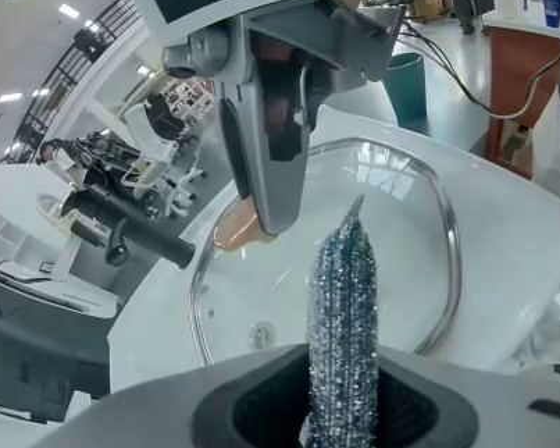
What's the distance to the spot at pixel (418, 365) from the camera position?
6.0 centimeters.
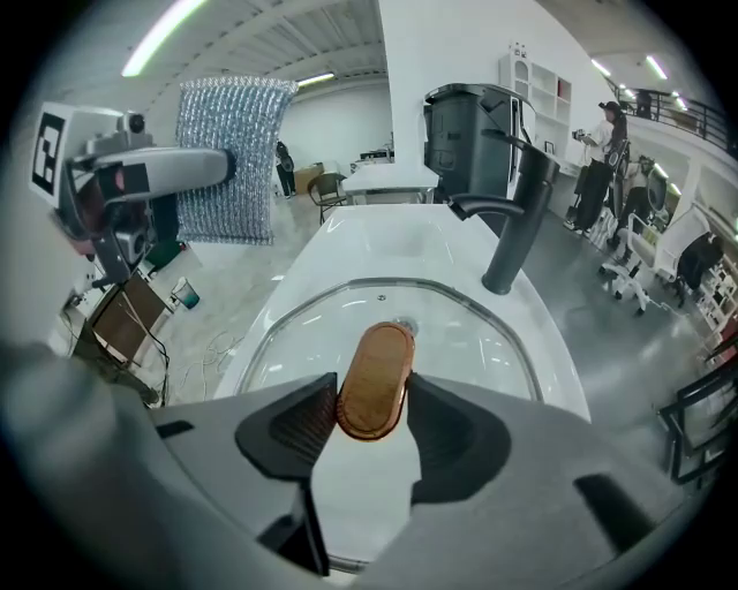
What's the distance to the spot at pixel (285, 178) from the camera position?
376.2 centimeters.
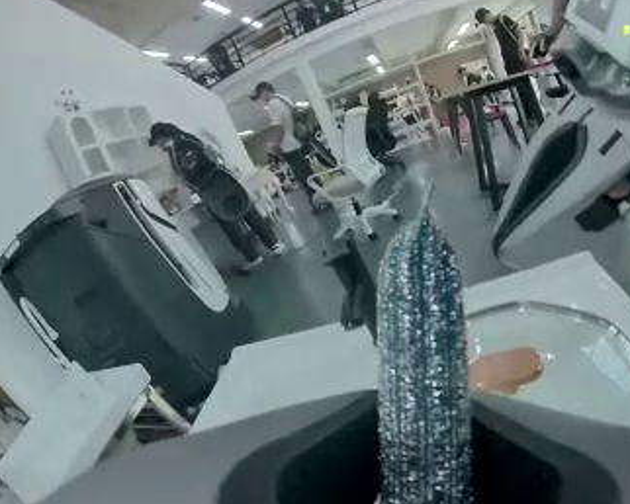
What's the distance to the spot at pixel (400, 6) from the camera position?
416.1 centimeters.
